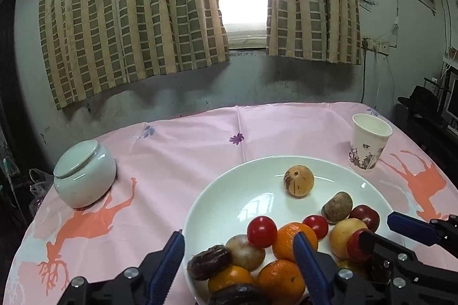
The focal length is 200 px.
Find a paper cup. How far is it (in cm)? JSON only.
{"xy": [373, 144], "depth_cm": 24.7}
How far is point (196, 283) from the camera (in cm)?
16.2
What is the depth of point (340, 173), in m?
0.262
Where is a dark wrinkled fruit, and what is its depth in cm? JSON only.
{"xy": [209, 262], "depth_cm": 15.5}
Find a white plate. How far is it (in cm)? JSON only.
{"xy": [251, 191], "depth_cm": 27.2}
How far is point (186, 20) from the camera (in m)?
0.564
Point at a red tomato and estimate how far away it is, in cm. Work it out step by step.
Pixel: (262, 230)
Edge pixels: (262, 216), (262, 248)
Size in pixels = 248 - 216 = 32 px
Physical size ≈ 2.9 cm
Distance = focal length × physical size / size in pixels = 200 × 2.9 / 32 = 18.1 cm
